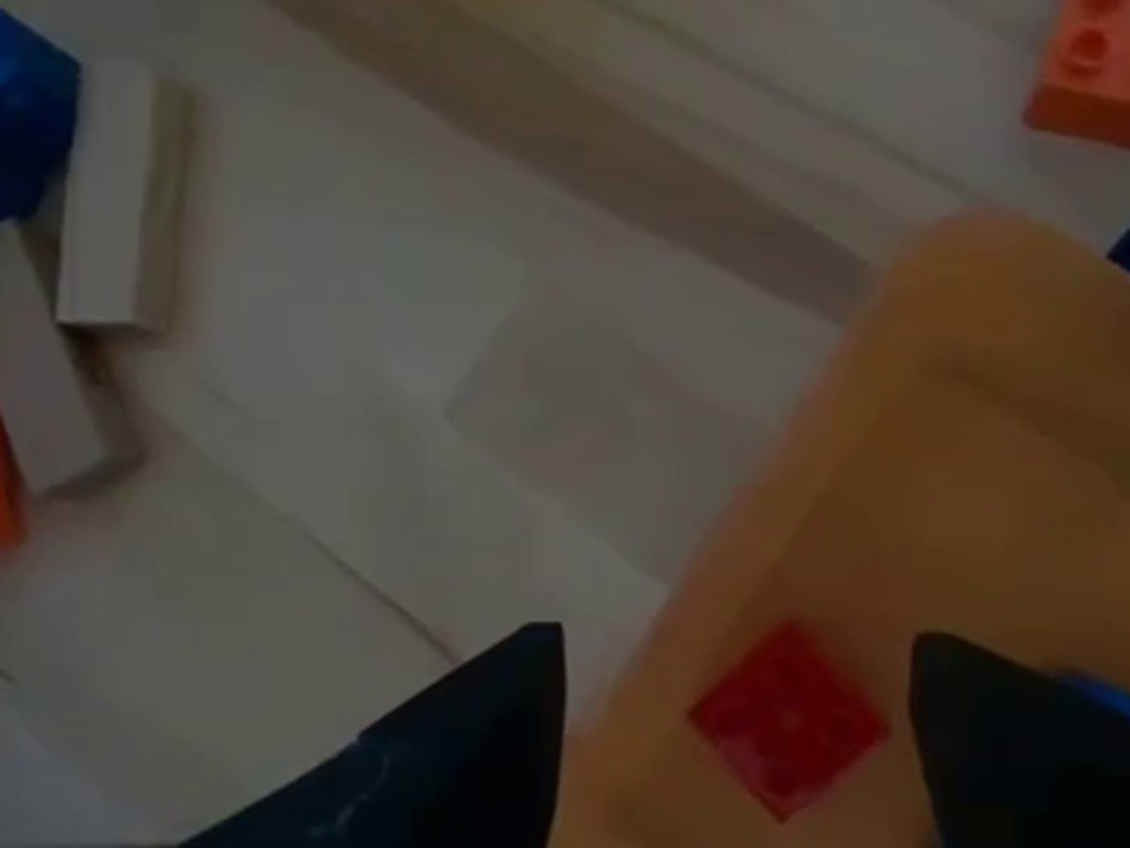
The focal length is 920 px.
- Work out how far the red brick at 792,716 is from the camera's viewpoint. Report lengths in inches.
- 8.0 in
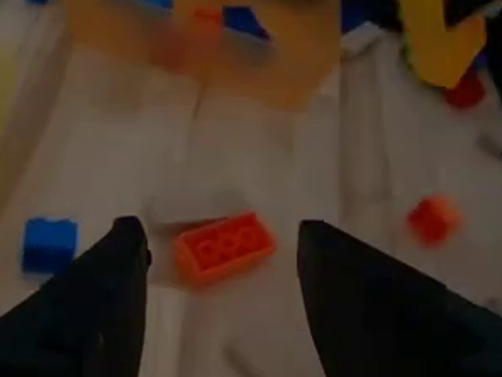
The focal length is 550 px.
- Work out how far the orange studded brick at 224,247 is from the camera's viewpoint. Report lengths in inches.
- 14.9 in
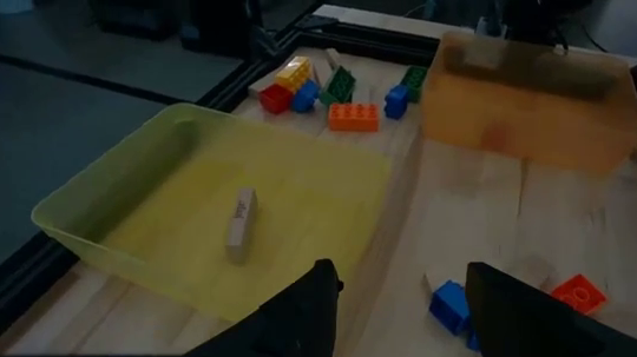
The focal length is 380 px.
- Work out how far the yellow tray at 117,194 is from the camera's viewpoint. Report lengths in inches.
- 14.7 in
